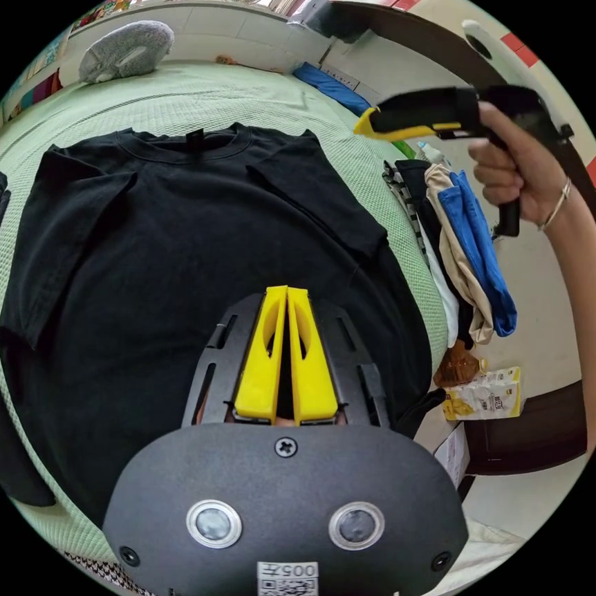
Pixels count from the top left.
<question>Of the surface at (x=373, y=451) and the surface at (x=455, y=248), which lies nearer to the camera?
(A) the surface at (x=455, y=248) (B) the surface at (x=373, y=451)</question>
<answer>(B) the surface at (x=373, y=451)</answer>
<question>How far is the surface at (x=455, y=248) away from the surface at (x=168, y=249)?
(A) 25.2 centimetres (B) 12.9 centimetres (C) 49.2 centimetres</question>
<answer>(C) 49.2 centimetres</answer>
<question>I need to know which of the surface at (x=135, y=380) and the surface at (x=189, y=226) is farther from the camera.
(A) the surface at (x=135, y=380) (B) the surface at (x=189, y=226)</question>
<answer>(B) the surface at (x=189, y=226)</answer>
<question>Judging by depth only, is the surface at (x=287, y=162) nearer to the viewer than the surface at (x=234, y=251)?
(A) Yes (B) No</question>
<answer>(B) No</answer>
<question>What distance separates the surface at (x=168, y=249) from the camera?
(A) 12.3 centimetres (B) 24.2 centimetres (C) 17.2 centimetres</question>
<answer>(C) 17.2 centimetres</answer>
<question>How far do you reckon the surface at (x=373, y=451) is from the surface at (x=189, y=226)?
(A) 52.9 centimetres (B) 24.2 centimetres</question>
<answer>(B) 24.2 centimetres</answer>
